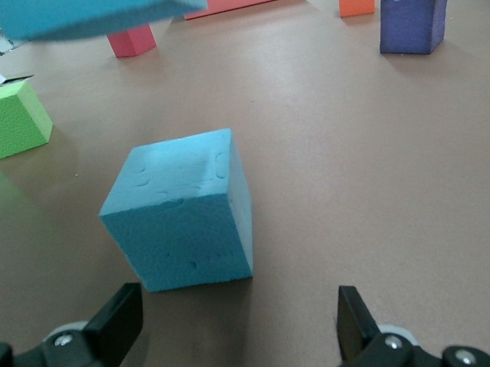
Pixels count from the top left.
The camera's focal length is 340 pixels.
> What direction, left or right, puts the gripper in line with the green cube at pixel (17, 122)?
left
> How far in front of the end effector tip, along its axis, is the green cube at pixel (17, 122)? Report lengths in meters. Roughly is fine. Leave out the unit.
0.22
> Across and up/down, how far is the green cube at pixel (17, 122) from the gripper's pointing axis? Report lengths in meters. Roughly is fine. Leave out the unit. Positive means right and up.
-0.26, 0.09
